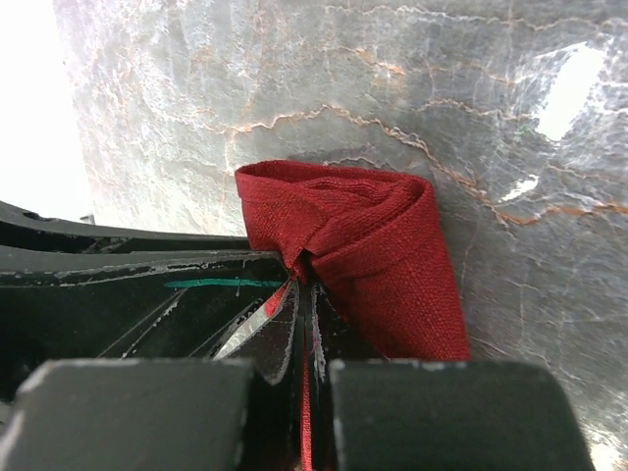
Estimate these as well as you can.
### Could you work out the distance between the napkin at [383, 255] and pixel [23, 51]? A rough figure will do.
48 cm.

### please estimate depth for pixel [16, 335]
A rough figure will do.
10 cm.

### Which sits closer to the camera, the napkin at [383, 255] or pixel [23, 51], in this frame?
The napkin at [383, 255].

